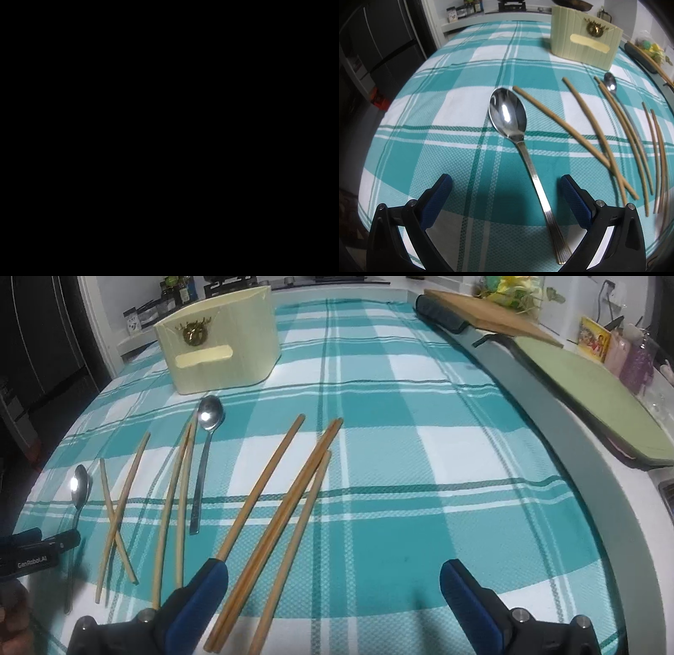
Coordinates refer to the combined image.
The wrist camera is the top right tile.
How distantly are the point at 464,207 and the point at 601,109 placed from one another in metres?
0.214

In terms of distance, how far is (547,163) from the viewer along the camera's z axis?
0.121m

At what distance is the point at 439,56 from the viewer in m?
0.289

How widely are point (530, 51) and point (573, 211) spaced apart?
0.301 metres

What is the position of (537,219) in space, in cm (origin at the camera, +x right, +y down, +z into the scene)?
(2.8, 7.1, 9.5)

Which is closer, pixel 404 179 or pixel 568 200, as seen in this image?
pixel 568 200

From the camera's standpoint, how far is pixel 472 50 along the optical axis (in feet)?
0.896

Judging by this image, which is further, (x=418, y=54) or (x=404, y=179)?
(x=418, y=54)

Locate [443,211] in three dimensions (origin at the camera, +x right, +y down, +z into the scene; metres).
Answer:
(-0.062, 0.072, 0.103)

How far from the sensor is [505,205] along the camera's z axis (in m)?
0.104

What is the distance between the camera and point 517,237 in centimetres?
8.8

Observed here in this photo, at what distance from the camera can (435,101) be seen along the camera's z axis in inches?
7.15

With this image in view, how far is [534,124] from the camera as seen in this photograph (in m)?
0.145

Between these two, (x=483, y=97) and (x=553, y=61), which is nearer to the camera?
(x=483, y=97)

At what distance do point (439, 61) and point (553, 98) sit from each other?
29.6 cm

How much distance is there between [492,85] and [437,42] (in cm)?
68.1

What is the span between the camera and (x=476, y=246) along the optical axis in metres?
0.085

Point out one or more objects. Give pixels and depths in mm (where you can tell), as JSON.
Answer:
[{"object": "dark fridge", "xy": [376, 42]}, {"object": "teal checked tablecloth", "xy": [447, 88], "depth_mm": 195}, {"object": "cream utensil holder", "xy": [584, 34]}, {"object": "small spoon", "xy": [610, 83]}, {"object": "large steel spoon", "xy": [508, 114], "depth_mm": 139}]
